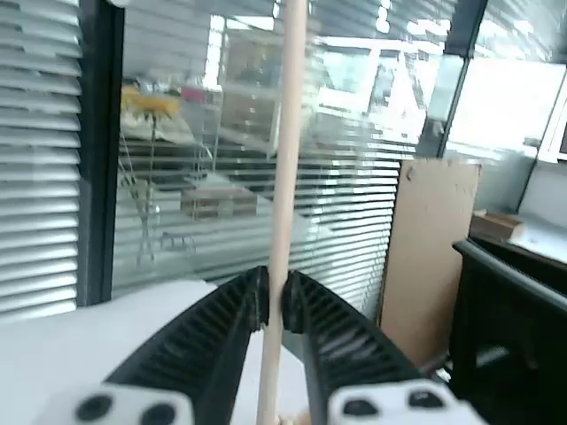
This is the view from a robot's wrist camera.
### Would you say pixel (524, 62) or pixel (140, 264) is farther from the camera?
Pixel (524, 62)

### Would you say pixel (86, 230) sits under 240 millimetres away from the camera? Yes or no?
No

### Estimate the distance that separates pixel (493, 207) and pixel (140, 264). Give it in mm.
1401 millimetres

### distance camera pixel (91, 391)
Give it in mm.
76 millimetres

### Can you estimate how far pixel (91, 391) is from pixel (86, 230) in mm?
563 millimetres

